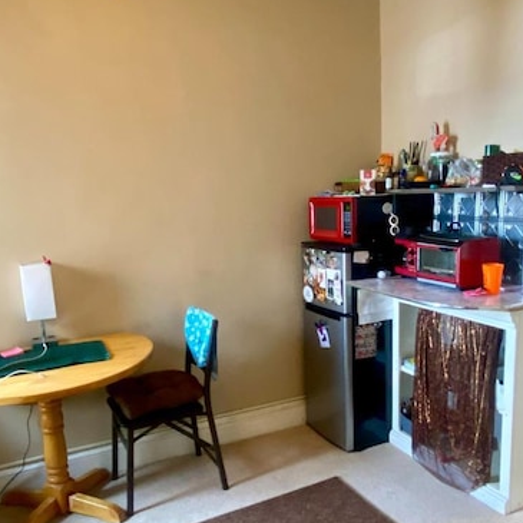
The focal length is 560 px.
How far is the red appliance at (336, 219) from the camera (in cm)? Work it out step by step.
Opposite edges: (308, 219), (371, 219)
True size ≈ 34.6 cm
Apparent size = 371 - 308 = 63 px
Distance = focal length * true size / apparent size = 560 * 34.6 / 63 = 307.6 cm
